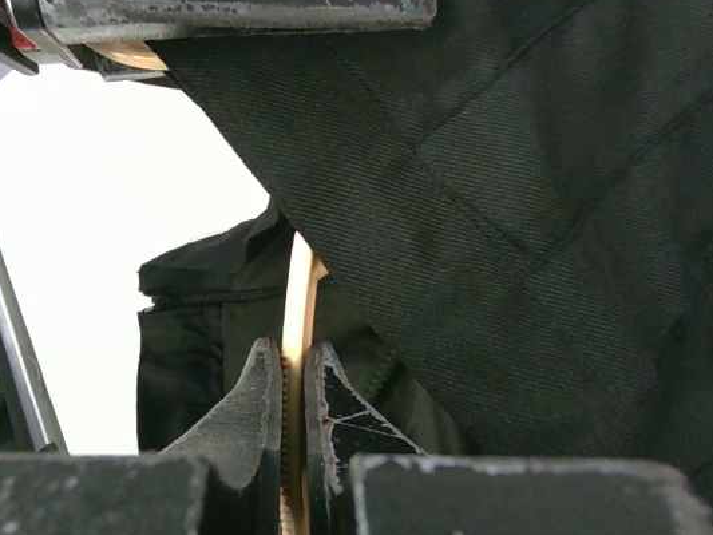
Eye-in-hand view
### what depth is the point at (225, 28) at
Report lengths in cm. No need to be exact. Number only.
12

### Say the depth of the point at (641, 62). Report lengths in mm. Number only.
178

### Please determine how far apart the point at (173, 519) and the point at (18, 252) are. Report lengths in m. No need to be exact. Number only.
0.40

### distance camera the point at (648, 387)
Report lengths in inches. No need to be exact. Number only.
6

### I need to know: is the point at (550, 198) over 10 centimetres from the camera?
yes

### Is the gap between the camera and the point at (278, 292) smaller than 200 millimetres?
no

